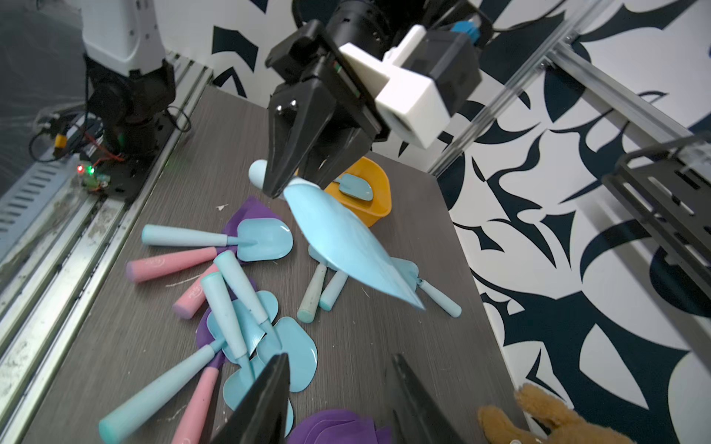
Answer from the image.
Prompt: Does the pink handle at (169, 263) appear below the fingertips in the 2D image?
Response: no

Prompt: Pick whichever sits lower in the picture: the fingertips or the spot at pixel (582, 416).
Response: the spot at pixel (582, 416)

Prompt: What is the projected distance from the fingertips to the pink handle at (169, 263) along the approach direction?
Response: approx. 20.1 centimetres

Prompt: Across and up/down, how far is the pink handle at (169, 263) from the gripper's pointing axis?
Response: left 22.4 centimetres, then down 9.8 centimetres

